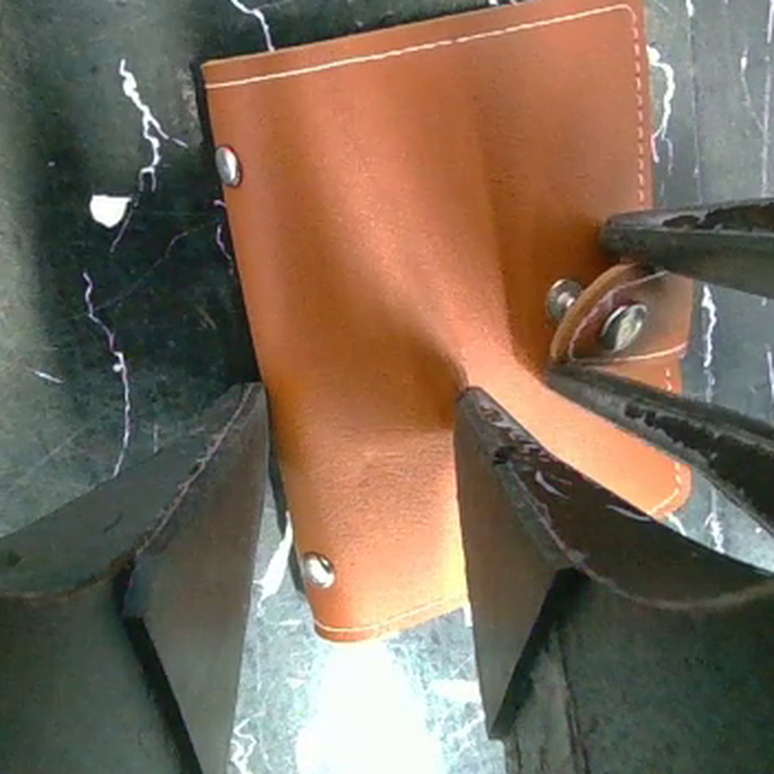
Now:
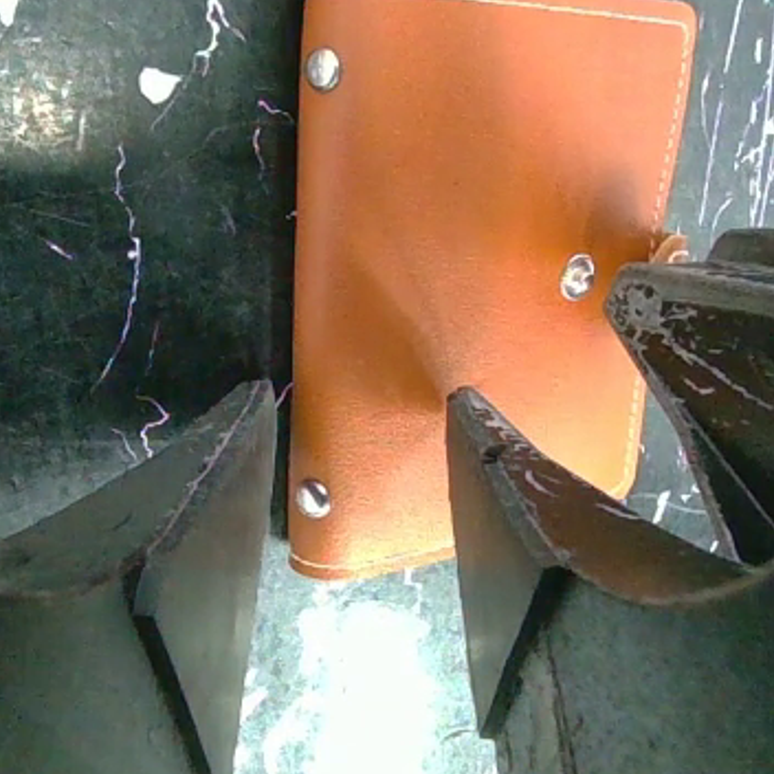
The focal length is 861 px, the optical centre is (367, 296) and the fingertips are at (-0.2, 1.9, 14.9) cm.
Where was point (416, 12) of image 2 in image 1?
[312, 87]
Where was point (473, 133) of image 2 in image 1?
[407, 189]
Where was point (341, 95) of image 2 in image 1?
[254, 186]
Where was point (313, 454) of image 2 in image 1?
[316, 524]
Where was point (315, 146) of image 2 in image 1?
[245, 240]
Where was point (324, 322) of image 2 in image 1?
[308, 408]
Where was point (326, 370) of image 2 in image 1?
[316, 445]
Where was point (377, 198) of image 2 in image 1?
[323, 277]
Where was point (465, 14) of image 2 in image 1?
[365, 75]
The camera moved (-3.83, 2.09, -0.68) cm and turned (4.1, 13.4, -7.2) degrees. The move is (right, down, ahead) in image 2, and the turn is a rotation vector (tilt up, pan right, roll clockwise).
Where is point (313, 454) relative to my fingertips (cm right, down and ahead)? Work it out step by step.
Match in image 1: (316, 524)
Lens distortion: small
With the camera's turn undone = (316, 524) rotated by (-4.1, -13.4, 7.2) degrees = (69, 582)
Parallax in x = 69 - 313 = -244 px
Pixels from centre = 69 - 367 = -298 px
Depth = (focal length * move right - pixels from centre * move ahead) / parallax = (861 * (-3.83) - (-298) * (-0.68)) / (-244) = (-3297.63 - 202.64) / (-244) = -3500.27 / (-244) = 14.3 cm
Right of the camera = (x - centre x) * depth / focal length = (313 - 367) * 14.3 / 861 = -0.9 cm
Down from the camera = (y - centre y) * depth / focal length = (454 - 296) * 14.3 / 861 = 2.6 cm
Offset = (right, down, depth) - fingertips = (-0.9, 2.6, 14.3) - (-0.2, 1.9, 14.9) = (-0.7, 0.7, -0.6) cm
If I closed now, would that point be between the fingertips? yes
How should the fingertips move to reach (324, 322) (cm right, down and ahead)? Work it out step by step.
Match in image 1: (308, 408)
Lens distortion: small
With the camera's turn undone = (308, 408) rotated by (-4.1, -13.4, 7.2) degrees = (78, 456)
Parallax in x = 78 - 324 = -246 px
Pixels from centre = 78 - 367 = -289 px
Depth = (focal length * move right - pixels from centre * move ahead) / parallax = (861 * (-3.83) - (-289) * (-0.68)) / (-246) = (-3297.63 - 196.52) / (-246) = -3494.15 / (-246) = 14.2 cm
Right of the camera = (x - centre x) * depth / focal length = (324 - 367) * 14.2 / 861 = -0.7 cm
Down from the camera = (y - centre y) * depth / focal length = (322 - 296) * 14.2 / 861 = 0.4 cm
Offset = (right, down, depth) - fingertips = (-0.7, 0.4, 14.2) - (-0.2, 1.9, 14.9) = (-0.5, -1.5, -0.7) cm
If I closed now, would that point be between the fingertips? maybe
